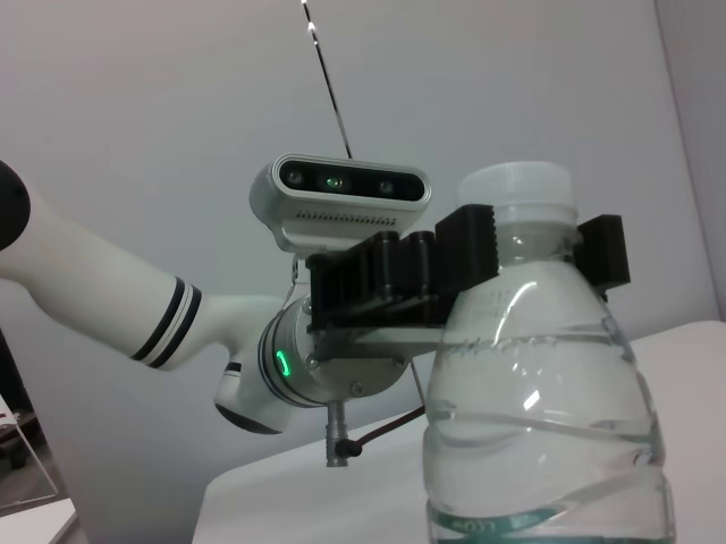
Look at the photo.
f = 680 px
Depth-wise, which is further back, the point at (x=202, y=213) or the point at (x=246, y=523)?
point at (x=202, y=213)
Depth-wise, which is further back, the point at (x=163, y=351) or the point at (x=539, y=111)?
point at (x=539, y=111)
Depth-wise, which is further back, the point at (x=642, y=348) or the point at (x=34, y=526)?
point at (x=34, y=526)
